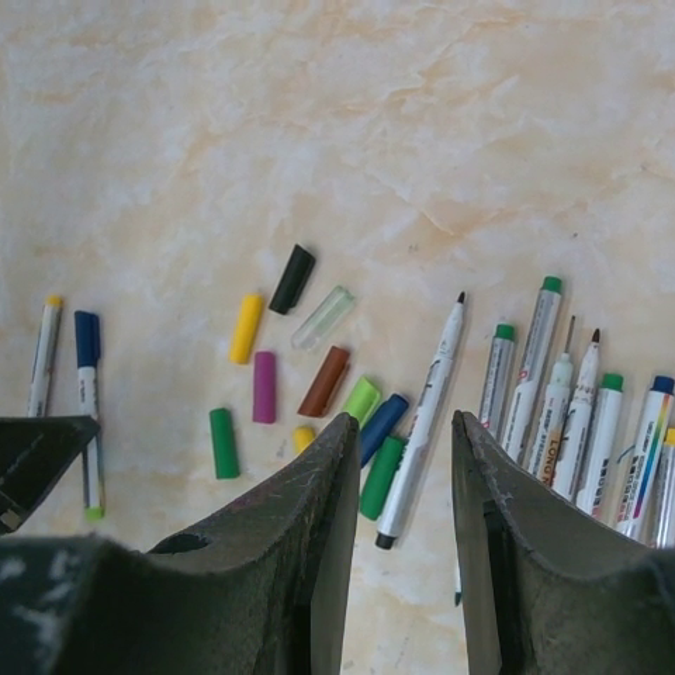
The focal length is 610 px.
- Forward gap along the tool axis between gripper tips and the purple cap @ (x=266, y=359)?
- Approximately 13.7 centimetres
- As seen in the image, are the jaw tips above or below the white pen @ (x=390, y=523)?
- Above
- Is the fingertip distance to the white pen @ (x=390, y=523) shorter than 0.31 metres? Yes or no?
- Yes
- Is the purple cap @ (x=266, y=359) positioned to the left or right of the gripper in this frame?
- Left
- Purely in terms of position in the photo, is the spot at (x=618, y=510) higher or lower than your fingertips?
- Lower
